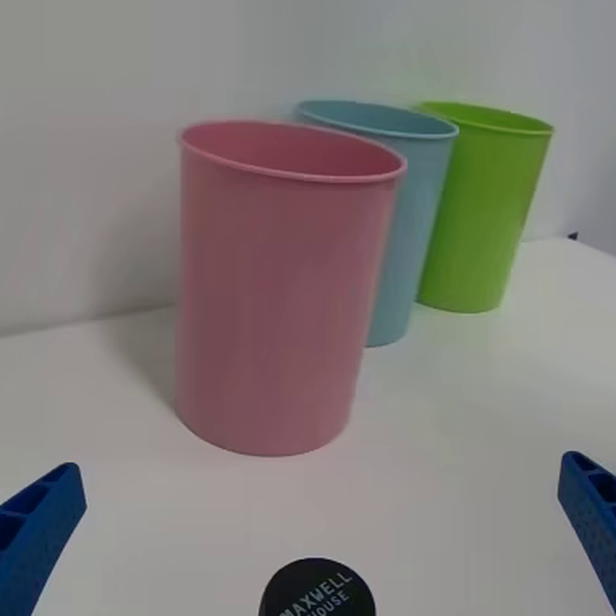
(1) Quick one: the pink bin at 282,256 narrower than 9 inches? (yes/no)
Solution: Yes
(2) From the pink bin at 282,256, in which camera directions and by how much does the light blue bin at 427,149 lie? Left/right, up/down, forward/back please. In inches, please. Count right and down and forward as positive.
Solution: +4.7, -4.3, +6.6
